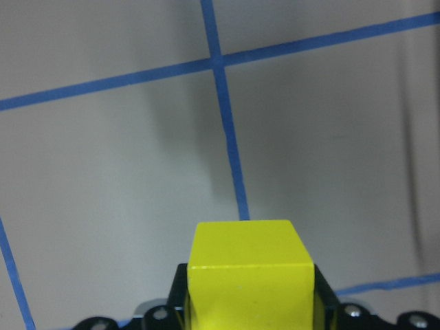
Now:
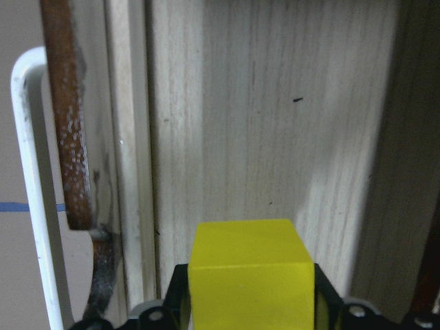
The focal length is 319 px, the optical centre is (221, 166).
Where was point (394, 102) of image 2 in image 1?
out of view
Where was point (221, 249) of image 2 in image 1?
moved
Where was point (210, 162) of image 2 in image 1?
out of view
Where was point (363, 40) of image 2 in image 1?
out of view
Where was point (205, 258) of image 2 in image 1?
moved
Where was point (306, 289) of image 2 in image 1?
moved
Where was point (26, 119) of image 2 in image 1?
out of view
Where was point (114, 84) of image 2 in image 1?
out of view
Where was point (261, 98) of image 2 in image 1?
out of view
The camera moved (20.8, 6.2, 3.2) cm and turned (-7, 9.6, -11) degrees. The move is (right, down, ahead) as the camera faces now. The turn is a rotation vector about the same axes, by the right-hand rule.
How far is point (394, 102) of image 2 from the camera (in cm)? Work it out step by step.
In image 1: out of view, so can't triangulate
Depth ≈ 18.1 cm
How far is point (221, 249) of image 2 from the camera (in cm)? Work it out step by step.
In image 1: it moved, so can't triangulate
Depth ≈ 13.7 cm
